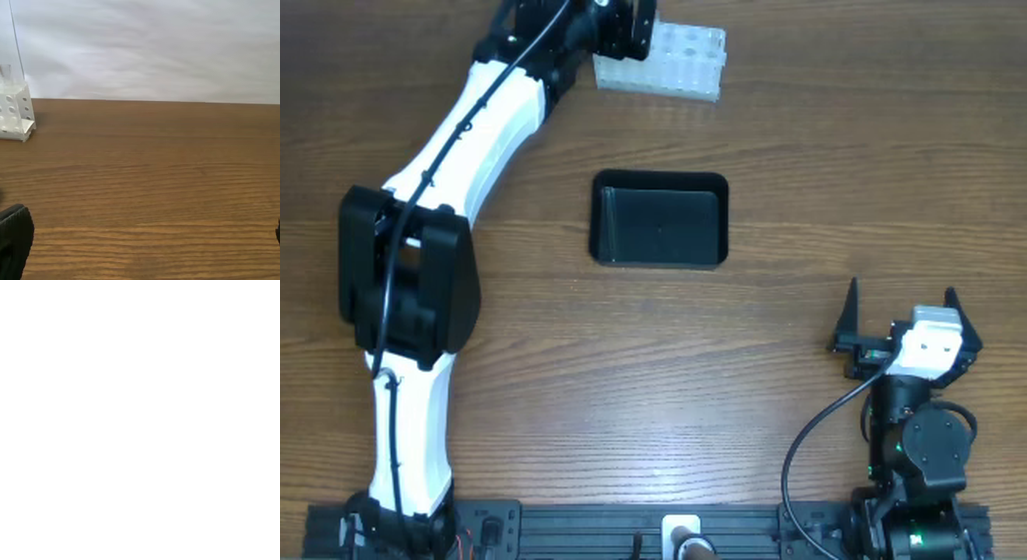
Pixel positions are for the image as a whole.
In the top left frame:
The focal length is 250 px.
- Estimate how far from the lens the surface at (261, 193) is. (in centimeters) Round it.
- 36 centimeters
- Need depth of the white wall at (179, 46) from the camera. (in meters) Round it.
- 0.57 meters
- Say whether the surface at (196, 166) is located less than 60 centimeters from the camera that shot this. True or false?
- True
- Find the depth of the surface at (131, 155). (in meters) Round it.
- 0.43 meters
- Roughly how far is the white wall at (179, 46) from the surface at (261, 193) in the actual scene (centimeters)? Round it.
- 36 centimeters
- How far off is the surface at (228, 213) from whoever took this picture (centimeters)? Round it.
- 33 centimeters
